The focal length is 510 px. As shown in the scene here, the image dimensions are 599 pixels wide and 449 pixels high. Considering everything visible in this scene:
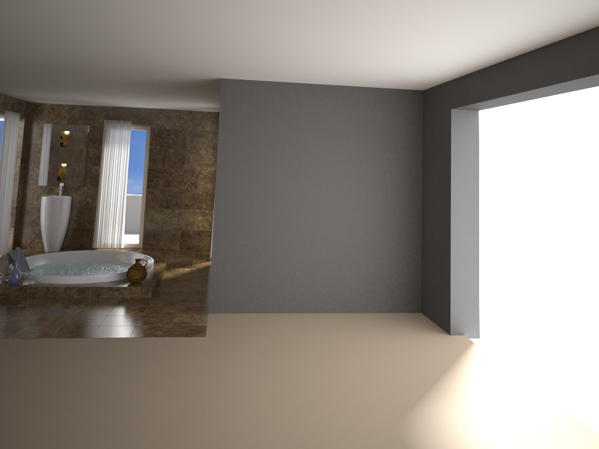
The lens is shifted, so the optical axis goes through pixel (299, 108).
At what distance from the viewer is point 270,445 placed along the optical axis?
286cm

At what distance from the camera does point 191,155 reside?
9.18 metres

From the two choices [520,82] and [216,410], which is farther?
[520,82]

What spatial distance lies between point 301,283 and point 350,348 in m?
1.14

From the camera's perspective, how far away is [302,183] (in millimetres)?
5580

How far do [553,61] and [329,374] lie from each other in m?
2.85

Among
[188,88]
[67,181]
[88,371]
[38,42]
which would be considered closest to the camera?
[88,371]

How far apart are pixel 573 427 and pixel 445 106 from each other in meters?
2.91

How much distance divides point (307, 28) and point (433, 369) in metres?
2.88

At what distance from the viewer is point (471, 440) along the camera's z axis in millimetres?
2988

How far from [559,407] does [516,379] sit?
1.50 ft

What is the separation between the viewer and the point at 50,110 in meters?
8.91

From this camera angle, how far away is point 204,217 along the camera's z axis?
9089 millimetres

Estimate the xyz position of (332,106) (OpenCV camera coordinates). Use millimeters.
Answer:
(374, -25, 5722)

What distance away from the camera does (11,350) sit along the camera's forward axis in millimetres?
4101

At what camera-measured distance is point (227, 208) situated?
5434 mm

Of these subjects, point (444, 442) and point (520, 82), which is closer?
point (444, 442)

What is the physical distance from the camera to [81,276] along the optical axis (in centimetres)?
586

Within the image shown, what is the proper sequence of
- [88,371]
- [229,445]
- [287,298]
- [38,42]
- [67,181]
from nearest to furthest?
1. [229,445]
2. [88,371]
3. [38,42]
4. [287,298]
5. [67,181]

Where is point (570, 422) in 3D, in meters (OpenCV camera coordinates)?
(1.74, 2.02, 3.25)

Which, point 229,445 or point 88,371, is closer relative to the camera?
point 229,445

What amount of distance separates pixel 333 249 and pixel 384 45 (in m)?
2.69

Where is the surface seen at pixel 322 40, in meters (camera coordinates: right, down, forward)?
(0.17, -0.50, 3.72)
